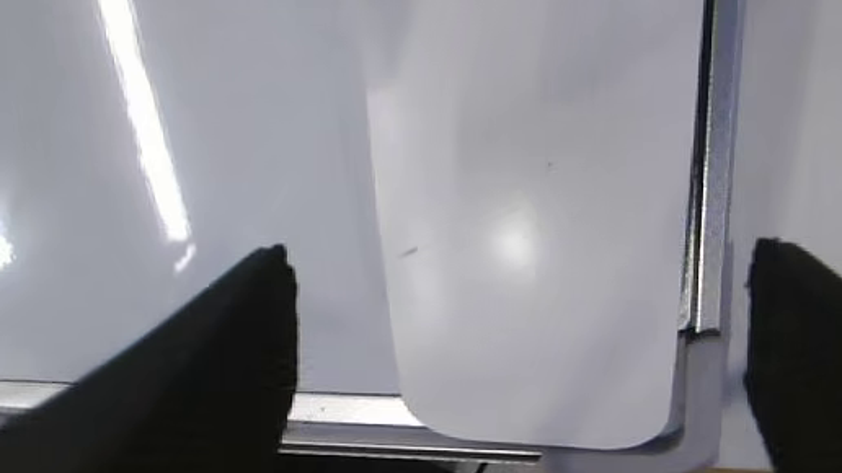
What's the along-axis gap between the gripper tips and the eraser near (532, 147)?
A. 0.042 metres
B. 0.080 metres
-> A. 0.042 metres
